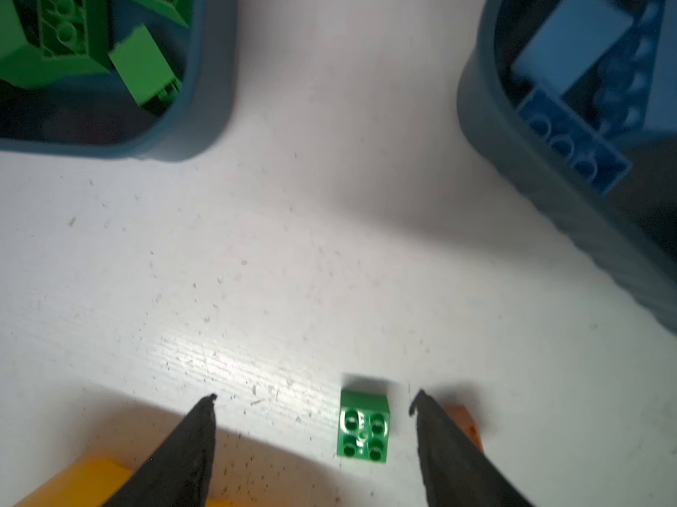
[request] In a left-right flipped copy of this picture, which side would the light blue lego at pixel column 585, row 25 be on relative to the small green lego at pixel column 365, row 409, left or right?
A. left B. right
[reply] A
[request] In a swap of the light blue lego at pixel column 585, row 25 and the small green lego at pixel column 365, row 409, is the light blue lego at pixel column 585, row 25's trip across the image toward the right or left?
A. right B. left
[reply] B
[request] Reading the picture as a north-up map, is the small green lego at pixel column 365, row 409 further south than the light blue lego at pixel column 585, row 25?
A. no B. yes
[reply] B
